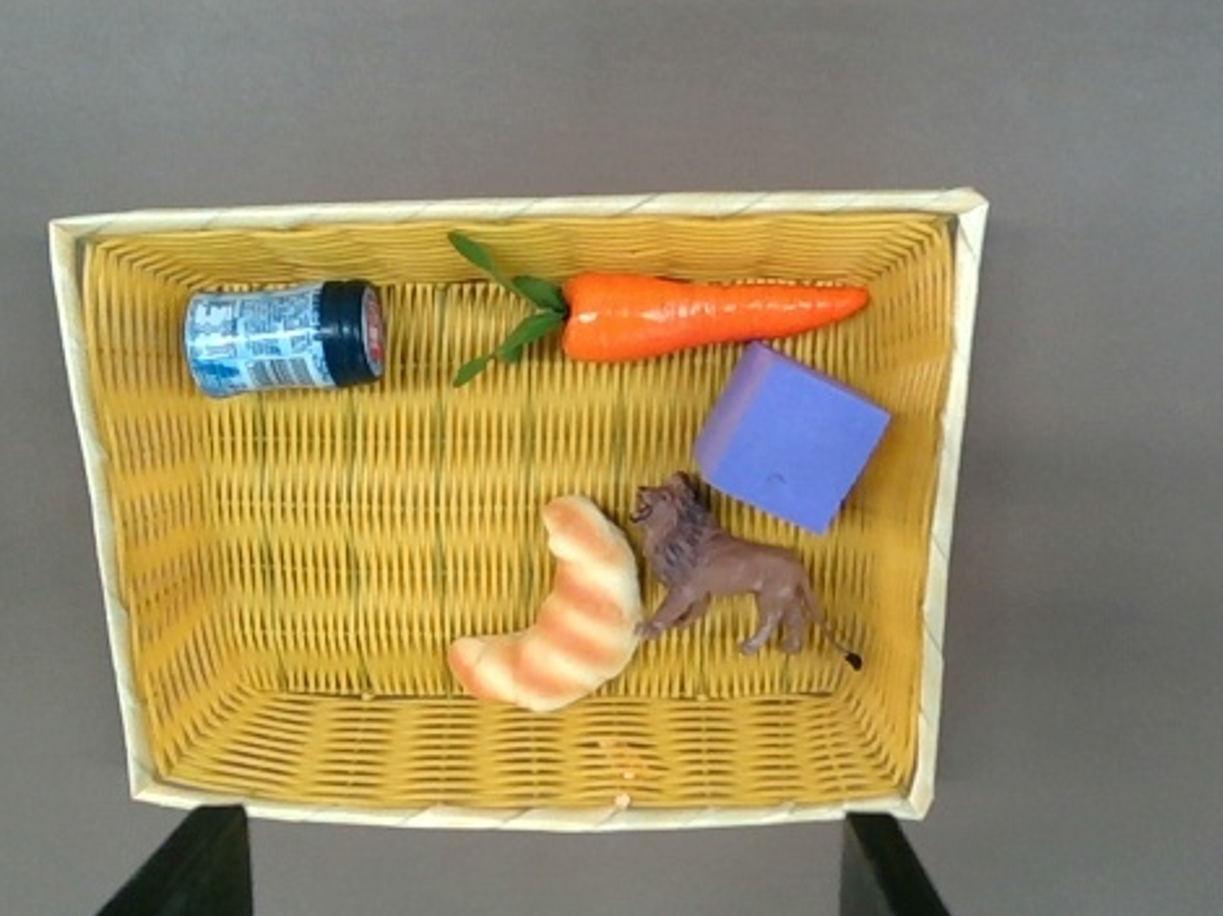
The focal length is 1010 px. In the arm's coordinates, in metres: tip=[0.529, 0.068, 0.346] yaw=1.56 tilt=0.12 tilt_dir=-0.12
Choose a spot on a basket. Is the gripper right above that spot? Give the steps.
Basket: at (300, 542)
Going straight down, the gripper lands at: (603, 425)
Gap right in the picture ~ -0.156 m
Gap up in the picture ~ -0.059 m
Picture right, in the arm's axes = (cos(yaw), sin(yaw)) = (cos(1.56), sin(1.56)) = (0.011, 1.000)
Picture up, in the arm's axes = (-sin(yaw), cos(yaw)) = (-1.000, 0.011)
Move = gap right * picture right + gap up * picture up = -0.156 * (0.011, 1.000) + (-0.059) * (-1.000, 0.011) = (0.057, -0.157) m
Target = tip + move = (0.529, 0.068) + (0.057, -0.157) = (0.586, -0.089) m
Length of the move = sqrt(0.057**2 + (-0.157)**2) = 0.167 m
Lined up (within 0.02 m)? 0.167 >= 0.02, so no
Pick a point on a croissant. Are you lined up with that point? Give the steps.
Croissant: at (578, 644)
Going straight down, the gripper lands at: (603, 425)
Gap right in the picture ~ -0.013 m
Gap up in the picture ~ -0.100 m
Picture right, in the arm's axes = (cos(yaw), sin(yaw)) = (cos(1.56), sin(1.56)) = (0.011, 1.000)
Picture up, in the arm's axes = (-sin(yaw), cos(yaw)) = (-1.000, 0.011)
Move = gap right * picture right + gap up * picture up = -0.013 * (0.011, 1.000) + (-0.100) * (-1.000, 0.011) = (0.100, -0.014) m
Target = tip + move = (0.529, 0.068) + (0.100, -0.014) = (0.629, 0.054) m
Length of the move = sqrt(0.100**2 + (-0.014)**2) = 0.101 m
Lined up (within 0.02 m)? 0.101 >= 0.02, so no
